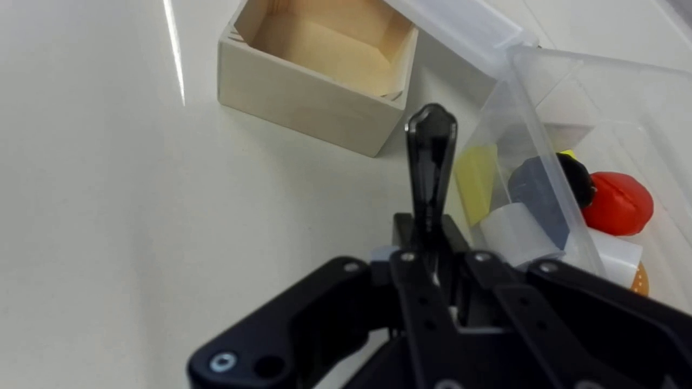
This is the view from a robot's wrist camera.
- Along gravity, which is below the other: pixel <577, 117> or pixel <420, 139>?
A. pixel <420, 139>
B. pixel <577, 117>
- B.
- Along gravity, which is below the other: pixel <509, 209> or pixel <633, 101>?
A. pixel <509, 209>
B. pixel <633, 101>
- A.
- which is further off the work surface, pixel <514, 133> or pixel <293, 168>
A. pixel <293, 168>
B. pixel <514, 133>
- B.
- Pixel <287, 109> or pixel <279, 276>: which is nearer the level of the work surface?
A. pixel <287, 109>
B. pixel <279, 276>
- B.
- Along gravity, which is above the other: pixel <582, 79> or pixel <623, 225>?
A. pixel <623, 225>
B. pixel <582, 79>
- B.
